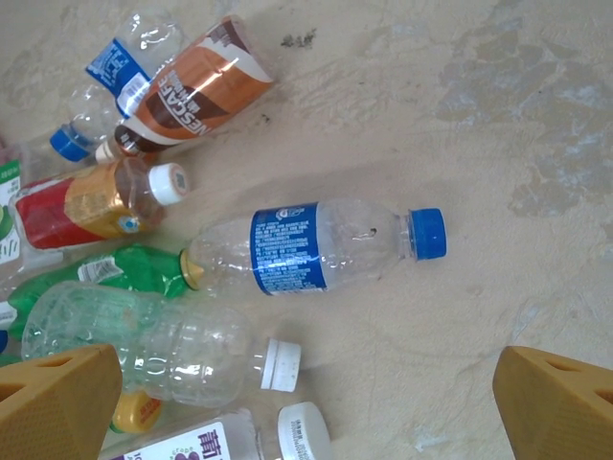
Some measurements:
Query: If the image is cropped to the columns between its left edge and the green bottle at (137,267)'s center, is the white cap at (303,431)'s center inside the crop?
Result: No
Query: If the arm was aimed at the white cap at (303,431) but stopped at the green bottle at (137,267), on which side of its target did it miss, right or left?
Result: Left
